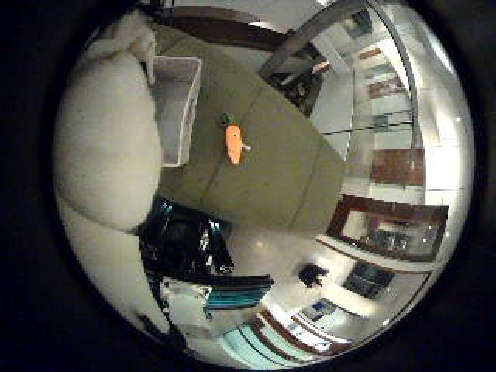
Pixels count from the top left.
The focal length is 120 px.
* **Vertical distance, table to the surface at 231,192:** 0cm
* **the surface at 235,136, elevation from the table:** 6cm
